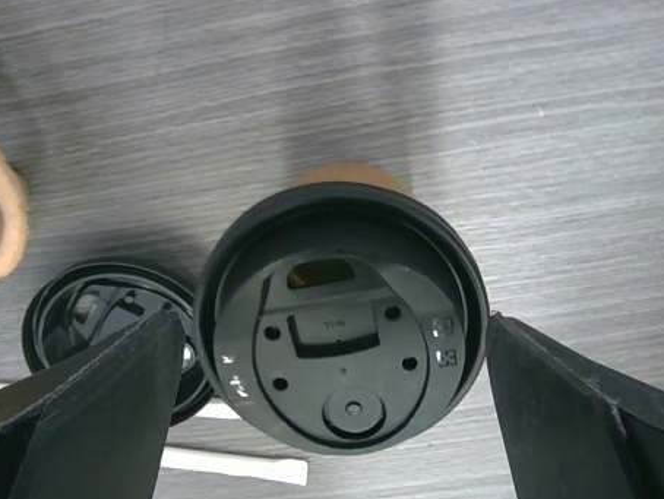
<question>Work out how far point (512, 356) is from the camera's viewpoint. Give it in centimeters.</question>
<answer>Somewhere near 12.6 centimeters.</answer>
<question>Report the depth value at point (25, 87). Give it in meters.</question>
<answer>Approximately 0.241 meters.</answer>
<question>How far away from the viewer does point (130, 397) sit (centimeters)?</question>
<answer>About 11.4 centimeters from the camera.</answer>
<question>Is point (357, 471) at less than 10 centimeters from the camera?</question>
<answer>no</answer>
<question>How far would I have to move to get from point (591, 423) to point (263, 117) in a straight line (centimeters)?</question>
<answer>I get 18.7 centimeters.</answer>
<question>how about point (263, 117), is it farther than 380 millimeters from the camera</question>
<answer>no</answer>
